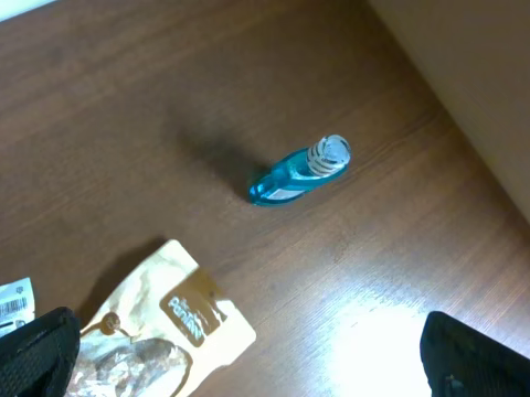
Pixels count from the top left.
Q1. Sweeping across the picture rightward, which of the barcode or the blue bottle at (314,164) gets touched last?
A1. the blue bottle

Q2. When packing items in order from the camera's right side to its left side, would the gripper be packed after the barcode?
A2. no

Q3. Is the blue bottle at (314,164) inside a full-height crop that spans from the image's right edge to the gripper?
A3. yes

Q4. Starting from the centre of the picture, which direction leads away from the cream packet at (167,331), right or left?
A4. right

